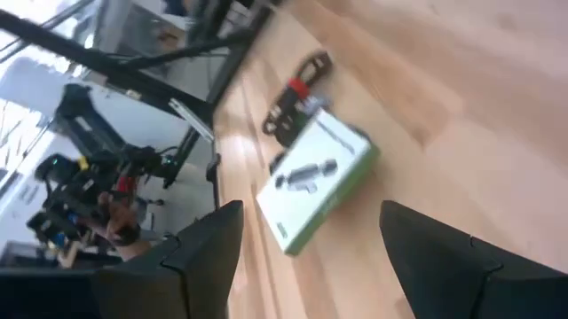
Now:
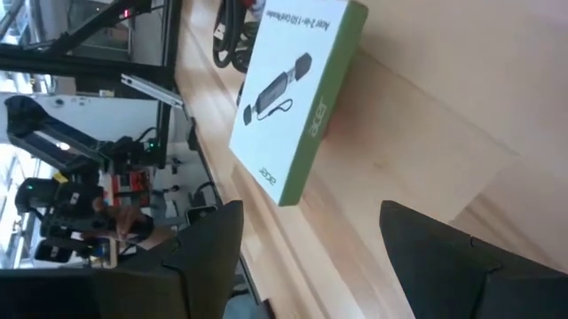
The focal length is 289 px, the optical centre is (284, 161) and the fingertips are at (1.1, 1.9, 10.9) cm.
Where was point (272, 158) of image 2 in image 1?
[289, 218]
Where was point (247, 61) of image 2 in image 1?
[289, 142]
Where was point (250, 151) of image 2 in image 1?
[274, 208]
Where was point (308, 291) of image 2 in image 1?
out of view
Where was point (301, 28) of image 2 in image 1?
[336, 143]
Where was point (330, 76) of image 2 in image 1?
[346, 182]
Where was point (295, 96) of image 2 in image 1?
[319, 186]
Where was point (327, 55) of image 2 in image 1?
[348, 169]
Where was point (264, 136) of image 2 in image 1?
[288, 201]
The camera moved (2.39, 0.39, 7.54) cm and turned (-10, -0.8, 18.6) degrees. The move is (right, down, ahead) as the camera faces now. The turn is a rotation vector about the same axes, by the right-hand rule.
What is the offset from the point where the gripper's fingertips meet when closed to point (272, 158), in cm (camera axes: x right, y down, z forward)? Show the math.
Same point in image 1: (289, 218)
Lens distortion: small
Corrected for the turn = (289, 218) rotated by (10, 0.8, -18.6) degrees = (302, 163)
Shift in x = 302 - 272 = 30 px
Pixels from centre = 302 - 284 = 18 px
Depth = (focal length · move right - pixels from centre · move ahead) / shift = (289 · 2.39 - 18 · 7.54) / 30 = (690.71 - 135.72) / 30 = 554.99 / 30 = 18.5 cm
Right of the camera = (x - centre x) · depth / focal length = (272 - 284) · 18.5 / 289 = -0.8 cm
Down from the camera = (y - centre y) · depth / focal length = (158 - 161) · 18.5 / 289 = -0.2 cm
From the fingertips = (right, down, depth) - fingertips = (-0.8, -0.2, 18.5) - (1.1, 1.9, 10.9) = (-1.9, -2.1, 7.6) cm
If I closed now, would that point be between the fingertips? no
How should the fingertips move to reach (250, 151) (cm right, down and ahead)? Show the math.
Same point in image 1: (274, 208)
Lens distortion: small
Corrected for the turn = (274, 208) rotated by (10, 0.8, -18.6) degrees = (285, 158)
Shift in x = 285 - 250 = 35 px
Pixels from centre = 285 - 284 = 1 px
Depth = (focal length · move right - pixels from centre · move ahead) / shift = (289 · 2.39 - 1 · 7.54) / 35 = (690.71 - 7.54) / 35 = 683.17 / 35 = 19.5 cm
Right of the camera = (x - centre x) · depth / focal length = (250 - 284) · 19.5 / 289 = -2.3 cm
Down from the camera = (y - centre y) · depth / focal length = (151 - 161) · 19.5 / 289 = -0.7 cm
From the fingertips = (right, down, depth) - fingertips = (-2.3, -0.7, 19.5) - (1.1, 1.9, 10.9) = (-3.4, -2.6, 8.6) cm
If I closed now, would that point be between the fingertips? no
